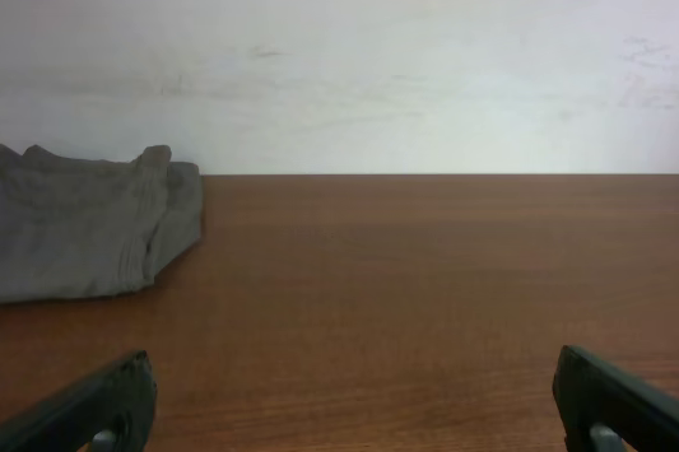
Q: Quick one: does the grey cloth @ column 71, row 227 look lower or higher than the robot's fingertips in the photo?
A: Higher.
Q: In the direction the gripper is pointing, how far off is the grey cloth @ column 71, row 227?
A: Roughly 0.301 metres.
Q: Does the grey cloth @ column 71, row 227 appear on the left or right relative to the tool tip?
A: Left.
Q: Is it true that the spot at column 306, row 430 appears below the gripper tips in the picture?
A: Yes.
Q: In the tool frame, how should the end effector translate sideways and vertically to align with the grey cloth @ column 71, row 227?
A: 0.290 metres left, 0.114 metres down.
